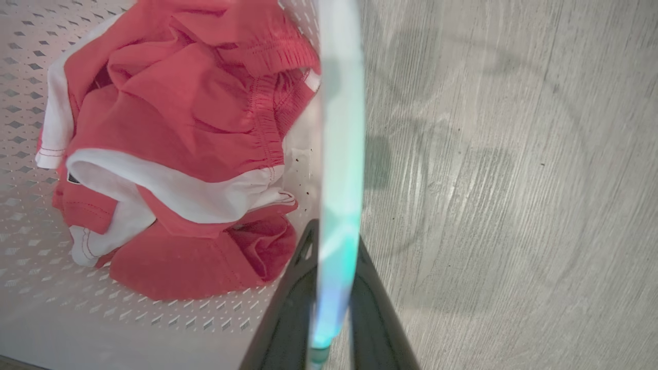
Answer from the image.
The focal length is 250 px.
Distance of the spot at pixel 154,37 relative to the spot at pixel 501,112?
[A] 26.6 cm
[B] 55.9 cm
[A] 26.6 cm
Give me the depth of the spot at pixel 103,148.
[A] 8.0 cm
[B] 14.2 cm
[B] 14.2 cm
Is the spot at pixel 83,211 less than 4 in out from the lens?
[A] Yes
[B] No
[B] No
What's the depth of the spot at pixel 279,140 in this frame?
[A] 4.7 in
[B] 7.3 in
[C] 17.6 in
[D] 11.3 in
[B] 7.3 in
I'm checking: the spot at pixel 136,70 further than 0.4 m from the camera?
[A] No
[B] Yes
[A] No
